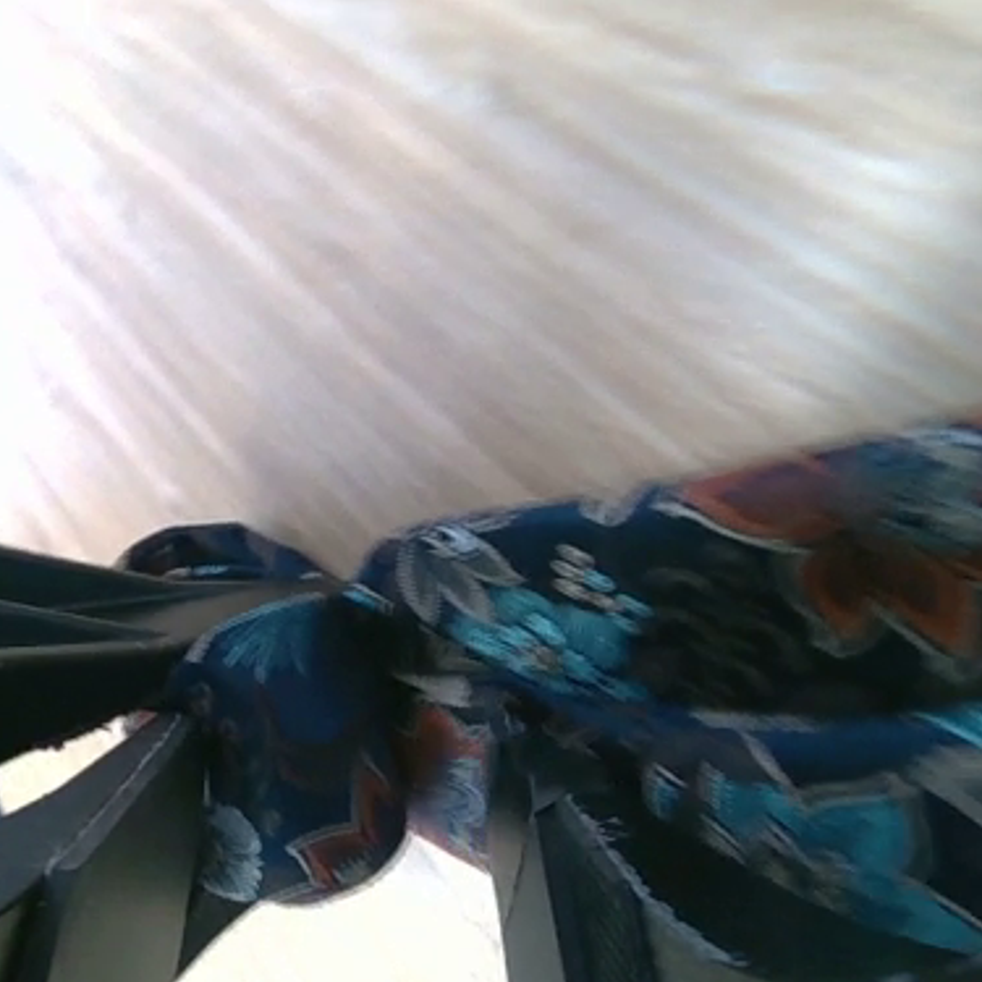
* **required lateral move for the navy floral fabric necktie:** Right.
